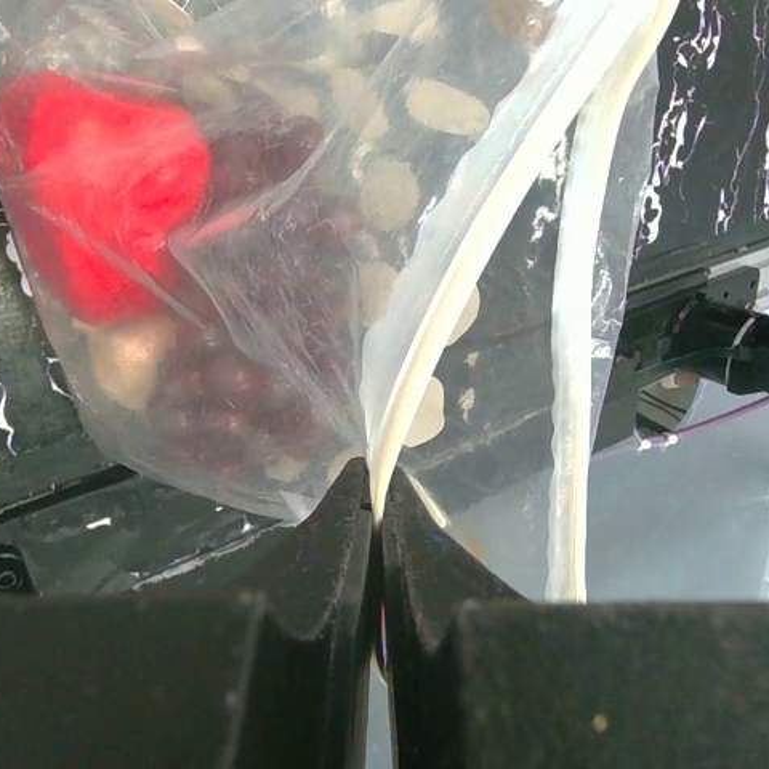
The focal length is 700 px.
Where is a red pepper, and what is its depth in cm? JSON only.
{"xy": [100, 152], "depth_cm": 25.3}
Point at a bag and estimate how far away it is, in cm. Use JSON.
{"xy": [193, 119], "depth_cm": 27.9}
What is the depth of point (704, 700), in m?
0.031
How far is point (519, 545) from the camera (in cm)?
55.6
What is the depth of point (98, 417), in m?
0.322
